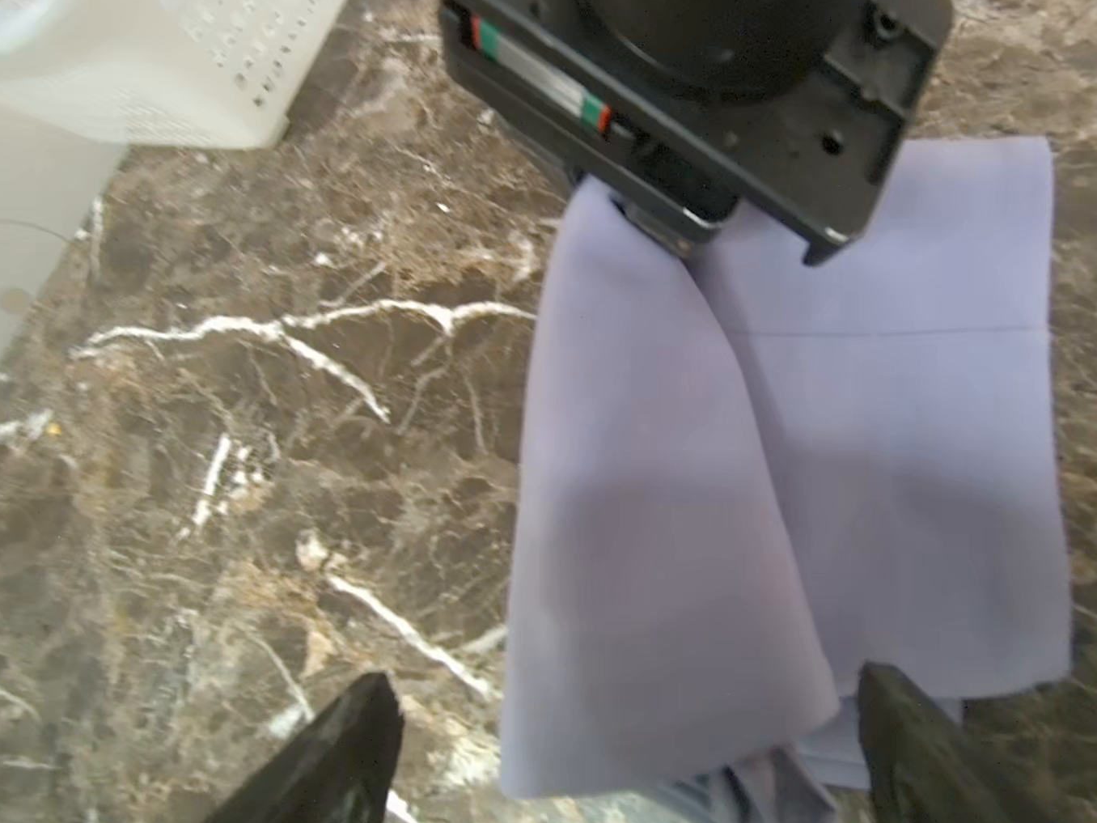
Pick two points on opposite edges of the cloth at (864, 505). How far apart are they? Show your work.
Real span ≈ 14.4 cm
Edges: (518, 505), (1059, 505)
Span in pixels = 1059 − 518 = 541 px
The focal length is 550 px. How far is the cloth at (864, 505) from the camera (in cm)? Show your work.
Depth = focal length × real span / span in pixels = 550 × 14.4 / 541 = 14.6 cm
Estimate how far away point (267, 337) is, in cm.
26.6
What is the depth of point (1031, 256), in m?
0.166
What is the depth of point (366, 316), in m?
0.251
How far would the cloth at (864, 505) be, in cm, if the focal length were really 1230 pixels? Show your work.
Depth = focal length × real span / span in pixels = 1230 × 14.4 / 541 = 32.7 cm
